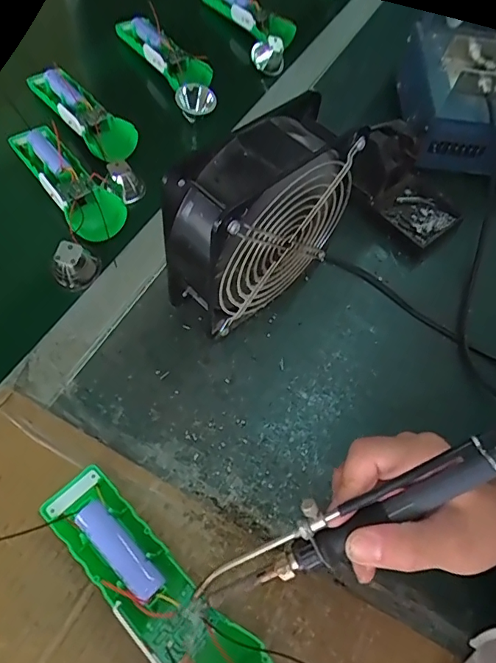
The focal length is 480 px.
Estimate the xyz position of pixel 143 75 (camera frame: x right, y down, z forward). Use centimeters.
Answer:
(-11.3, -27.6, 52.0)

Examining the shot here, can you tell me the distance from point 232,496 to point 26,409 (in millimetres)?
157

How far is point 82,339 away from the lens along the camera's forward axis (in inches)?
14.90

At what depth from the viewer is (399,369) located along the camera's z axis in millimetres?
397

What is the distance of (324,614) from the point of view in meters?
0.303

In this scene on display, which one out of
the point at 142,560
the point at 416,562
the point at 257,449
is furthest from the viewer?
the point at 257,449

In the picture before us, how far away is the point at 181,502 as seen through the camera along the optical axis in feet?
1.073

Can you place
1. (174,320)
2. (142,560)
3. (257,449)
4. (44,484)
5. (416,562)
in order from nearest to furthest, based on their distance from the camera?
(416,562) → (142,560) → (44,484) → (257,449) → (174,320)

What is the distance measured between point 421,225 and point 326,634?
1.127ft

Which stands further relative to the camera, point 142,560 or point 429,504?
point 142,560

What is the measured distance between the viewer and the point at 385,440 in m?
0.257

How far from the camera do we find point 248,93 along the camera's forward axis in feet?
1.820

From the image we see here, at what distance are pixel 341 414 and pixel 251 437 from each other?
0.241 feet

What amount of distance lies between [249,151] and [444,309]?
0.233m

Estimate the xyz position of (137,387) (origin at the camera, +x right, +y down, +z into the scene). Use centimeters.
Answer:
(-8.3, 4.2, 36.7)

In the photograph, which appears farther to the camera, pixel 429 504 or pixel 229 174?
pixel 229 174

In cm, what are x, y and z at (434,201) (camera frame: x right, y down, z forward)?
(17.7, -12.3, 45.5)

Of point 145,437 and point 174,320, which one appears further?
point 174,320

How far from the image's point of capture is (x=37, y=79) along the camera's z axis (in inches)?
18.45

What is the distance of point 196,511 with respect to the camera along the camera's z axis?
1.066 ft

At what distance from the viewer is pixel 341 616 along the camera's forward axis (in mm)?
303

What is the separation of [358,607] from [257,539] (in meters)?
0.075

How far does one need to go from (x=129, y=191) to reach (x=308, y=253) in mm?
176
